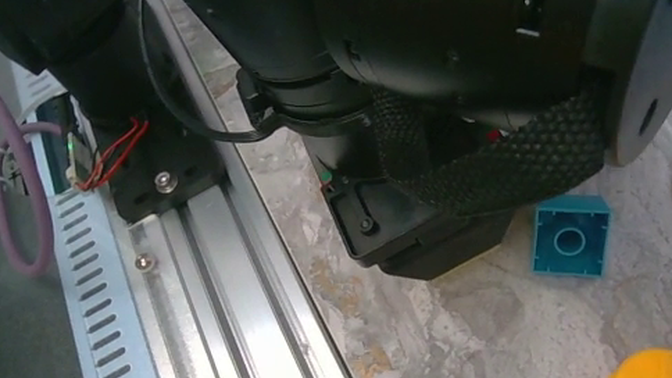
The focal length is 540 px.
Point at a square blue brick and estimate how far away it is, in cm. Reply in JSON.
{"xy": [571, 223], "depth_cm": 24.4}
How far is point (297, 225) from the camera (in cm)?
30.4
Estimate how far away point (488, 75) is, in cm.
8.8
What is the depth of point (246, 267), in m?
0.30
